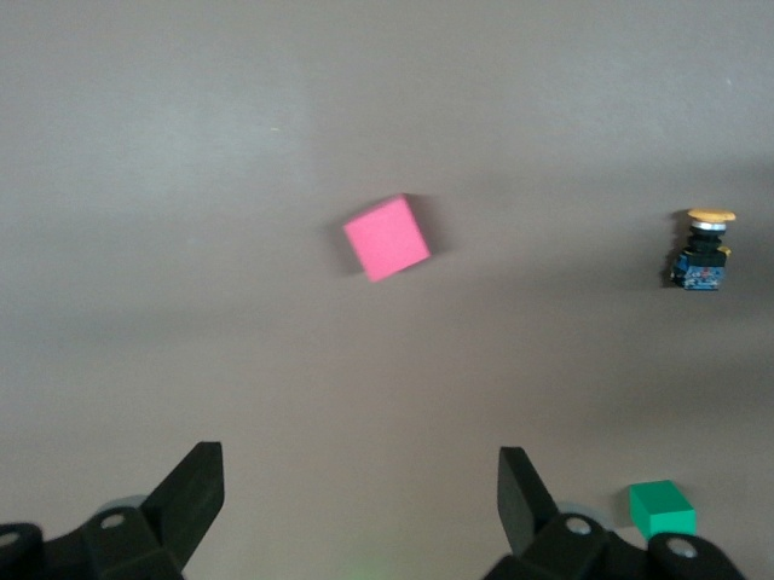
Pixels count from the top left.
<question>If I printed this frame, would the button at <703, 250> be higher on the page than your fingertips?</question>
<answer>Yes.</answer>
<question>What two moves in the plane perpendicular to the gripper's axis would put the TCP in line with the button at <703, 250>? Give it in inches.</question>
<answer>Go 12.5 inches right and 3.1 inches up.</answer>
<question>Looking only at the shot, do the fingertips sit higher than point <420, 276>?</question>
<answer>No.</answer>
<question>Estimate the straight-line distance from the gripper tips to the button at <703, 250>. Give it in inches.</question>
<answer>I'd put it at 17.5 inches.</answer>
